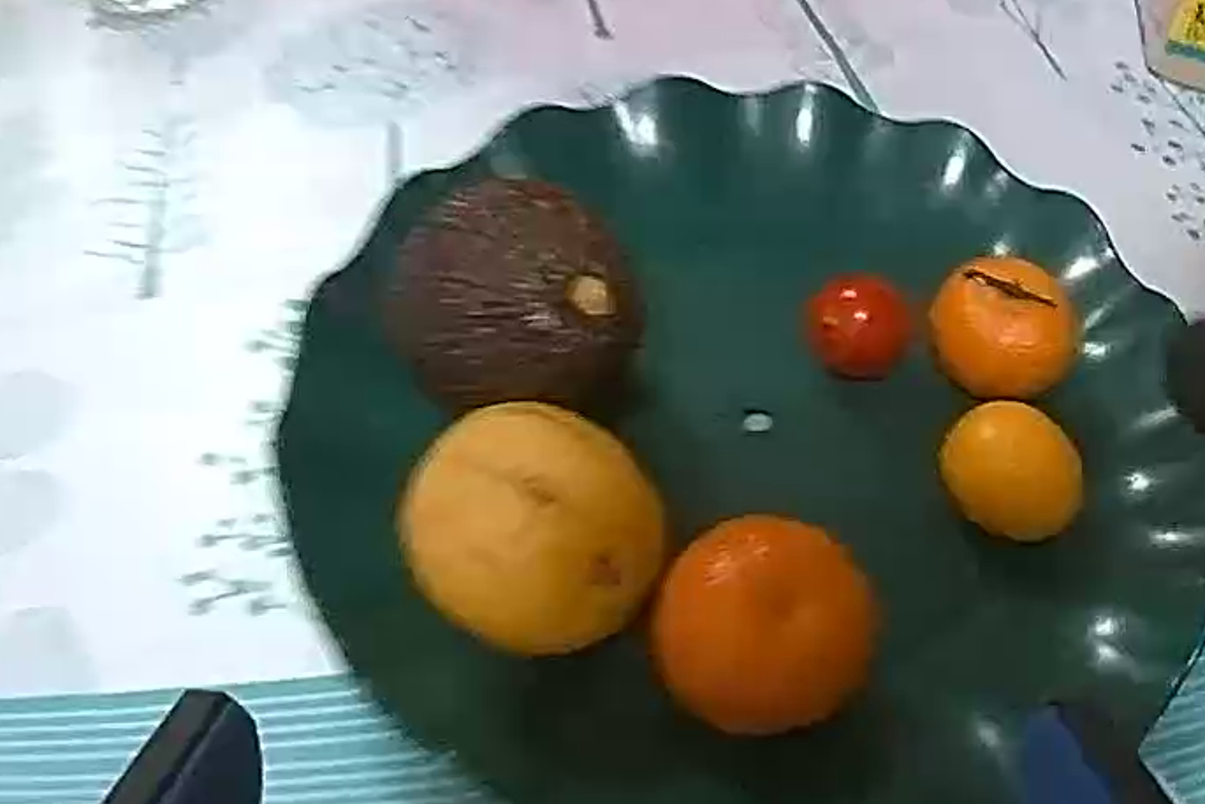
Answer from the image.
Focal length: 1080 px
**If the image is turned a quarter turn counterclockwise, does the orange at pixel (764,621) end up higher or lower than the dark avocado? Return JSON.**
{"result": "higher"}

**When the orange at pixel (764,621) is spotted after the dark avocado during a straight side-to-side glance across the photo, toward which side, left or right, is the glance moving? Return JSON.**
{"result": "right"}

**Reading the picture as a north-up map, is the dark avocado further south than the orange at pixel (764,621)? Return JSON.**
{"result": "no"}

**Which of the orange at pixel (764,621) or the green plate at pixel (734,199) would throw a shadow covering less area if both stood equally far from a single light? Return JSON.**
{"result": "the orange"}

